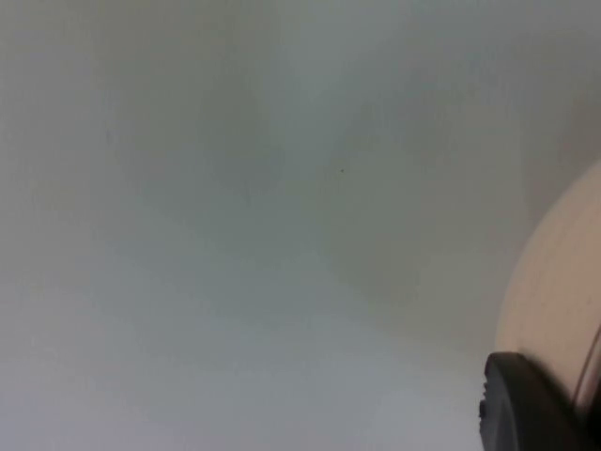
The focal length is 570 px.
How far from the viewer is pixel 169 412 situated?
0.738ft

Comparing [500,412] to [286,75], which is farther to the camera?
[286,75]

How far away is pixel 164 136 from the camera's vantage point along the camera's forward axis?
212 mm

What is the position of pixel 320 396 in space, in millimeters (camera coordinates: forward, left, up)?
(226, -6, -63)

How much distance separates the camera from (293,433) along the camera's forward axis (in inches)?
8.96

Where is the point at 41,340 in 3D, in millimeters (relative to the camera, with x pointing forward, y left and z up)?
(220, 99, -40)

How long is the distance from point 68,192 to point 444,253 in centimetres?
14.3

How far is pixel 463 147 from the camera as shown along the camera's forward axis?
0.216 metres

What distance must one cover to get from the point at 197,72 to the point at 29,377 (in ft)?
0.431

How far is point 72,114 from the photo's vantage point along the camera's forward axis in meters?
0.210

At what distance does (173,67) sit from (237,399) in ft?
0.419

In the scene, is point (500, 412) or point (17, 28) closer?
point (500, 412)

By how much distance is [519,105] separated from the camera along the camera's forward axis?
21.5 centimetres

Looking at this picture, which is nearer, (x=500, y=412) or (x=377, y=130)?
(x=500, y=412)

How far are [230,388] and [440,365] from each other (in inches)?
3.25

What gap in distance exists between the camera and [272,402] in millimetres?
226

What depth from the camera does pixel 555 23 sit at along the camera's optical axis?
212 mm

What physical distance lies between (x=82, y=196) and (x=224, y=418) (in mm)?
100

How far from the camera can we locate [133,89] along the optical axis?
0.690ft

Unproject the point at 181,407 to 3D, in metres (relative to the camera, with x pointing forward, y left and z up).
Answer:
(0.225, 0.047, -0.066)

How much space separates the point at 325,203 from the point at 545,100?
90 millimetres
